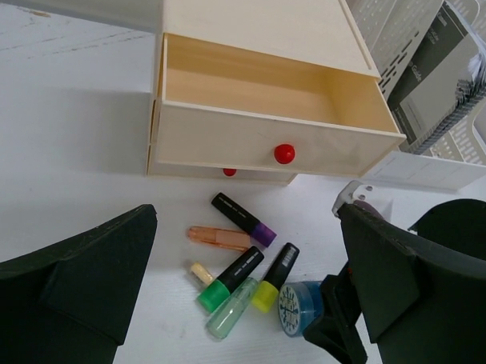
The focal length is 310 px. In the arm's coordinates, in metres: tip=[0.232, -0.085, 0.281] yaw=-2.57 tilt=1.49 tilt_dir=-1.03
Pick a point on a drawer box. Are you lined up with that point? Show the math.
Drawer box: at (250, 36)
Spot straight below the gripper: (175, 316)
Error right in the image ≈ 0.011 m
Error up in the image ≈ 0.204 m
Image right, in the arm's axes = (cos(yaw), sin(yaw)) = (cos(-2.57), sin(-2.57)) = (-0.841, -0.541)
Image up, in the arm's axes = (-sin(yaw), cos(yaw)) = (0.541, -0.841)
Move = error right * image right + error up * image up = 0.011 * (-0.841, -0.541) + 0.204 * (0.541, -0.841) = (0.101, -0.178) m
Target = tip + move = (0.232, -0.085) + (0.101, -0.178) = (0.333, -0.263) m
Distance to move = sqrt(0.101^2 + (-0.178)^2) = 0.205 m
Lined up (within 0.02 m)? 0.205 >= 0.02, so no
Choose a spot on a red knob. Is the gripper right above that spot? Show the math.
Red knob: at (283, 152)
Spot straight below the gripper: (175, 316)
Error right in the image ≈ 0.056 m
Error up in the image ≈ 0.103 m
Image right, in the arm's axes = (cos(yaw), sin(yaw)) = (cos(-2.57), sin(-2.57)) = (-0.841, -0.541)
Image up, in the arm's axes = (-sin(yaw), cos(yaw)) = (0.541, -0.841)
Move = error right * image right + error up * image up = 0.056 * (-0.841, -0.541) + 0.103 * (0.541, -0.841) = (0.009, -0.117) m
Target = tip + move = (0.232, -0.085) + (0.009, -0.117) = (0.241, -0.202) m
Distance to move = sqrt(0.009^2 + (-0.117)^2) = 0.117 m
Lined up (within 0.02 m)? 0.117 >= 0.02, so no
